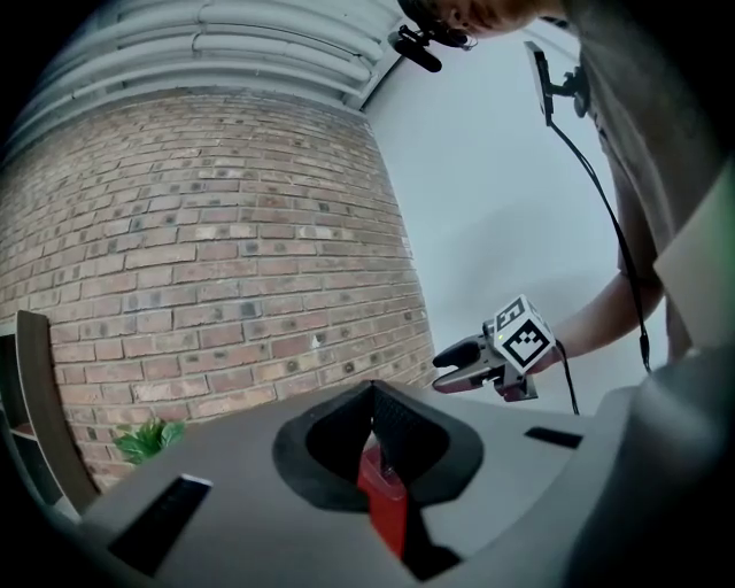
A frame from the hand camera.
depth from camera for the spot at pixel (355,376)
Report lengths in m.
0.548 m.
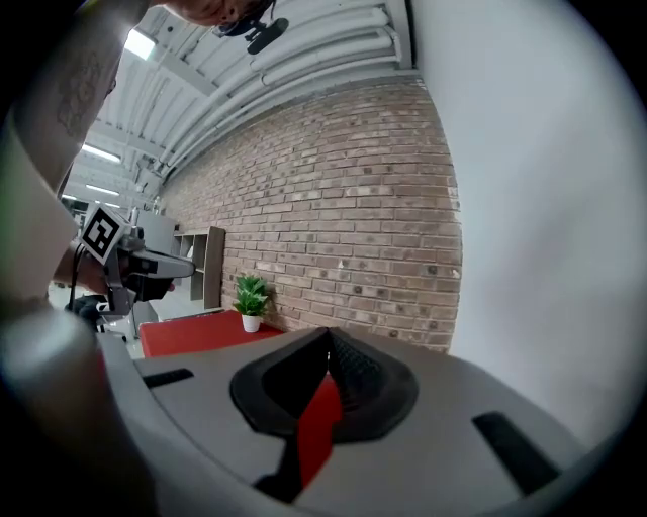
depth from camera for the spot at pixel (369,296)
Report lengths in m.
0.655 m.
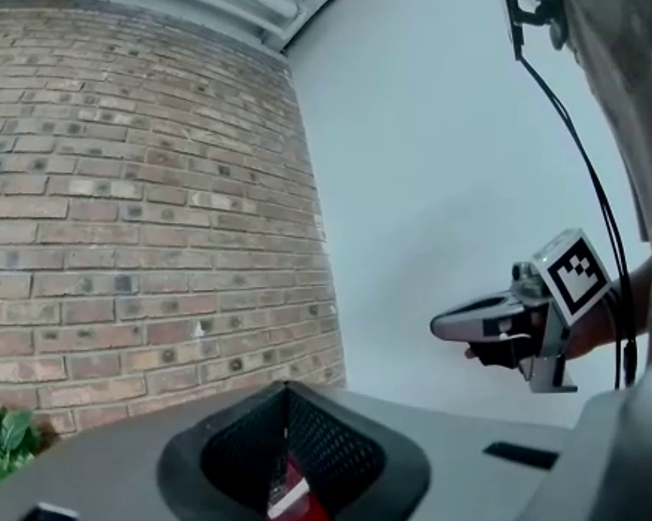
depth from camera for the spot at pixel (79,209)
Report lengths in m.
0.318 m.
